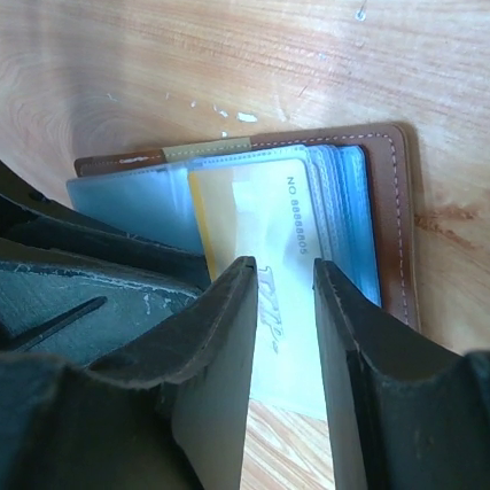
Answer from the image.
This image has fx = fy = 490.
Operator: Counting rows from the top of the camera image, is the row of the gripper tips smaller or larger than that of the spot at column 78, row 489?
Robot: The row number is smaller for the gripper tips.
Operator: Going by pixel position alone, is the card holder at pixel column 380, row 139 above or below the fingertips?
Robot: The card holder at pixel column 380, row 139 appears above the fingertips in the frame.
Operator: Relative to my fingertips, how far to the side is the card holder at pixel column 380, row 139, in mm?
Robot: That's 30 millimetres to the right.
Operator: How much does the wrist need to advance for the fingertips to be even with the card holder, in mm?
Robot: Around 22 millimetres to go.
